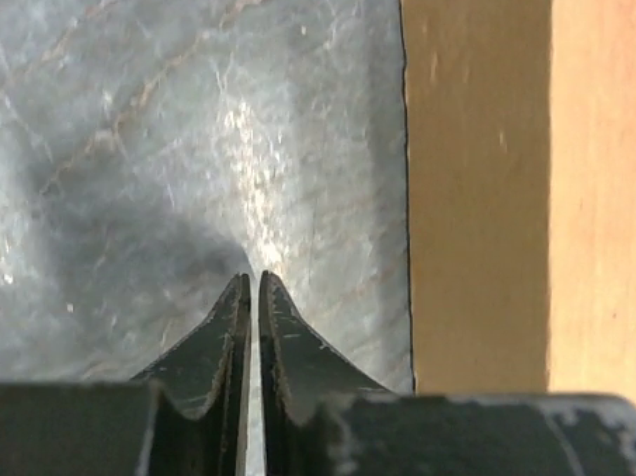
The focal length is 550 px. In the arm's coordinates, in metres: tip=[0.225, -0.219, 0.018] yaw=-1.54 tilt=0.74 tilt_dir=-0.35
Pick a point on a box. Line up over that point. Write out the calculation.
Box: at (553, 70)
Going straight down, the gripper lands at: (242, 280)
Offset right in the picture ≈ 0.052 m
Offset up in the picture ≈ 0.055 m
Picture right, in the arm's axes = (cos(yaw), sin(yaw)) = (cos(-1.54), sin(-1.54)) = (0.031, -1.000)
Picture up, in the arm's axes = (-sin(yaw), cos(yaw)) = (1.000, 0.031)
Move = offset right · picture right + offset up · picture up = 0.052 · (0.031, -1.000) + 0.055 · (1.000, 0.031) = (0.057, -0.050) m
New position = tip + move = (0.225, -0.219) + (0.057, -0.050) = (0.282, -0.269) m
Distance to move = √(0.057² + (-0.050)²) = 0.076 m
Lined up to begin with (within 0.02 m)? 0.076 ≥ 0.02, so no
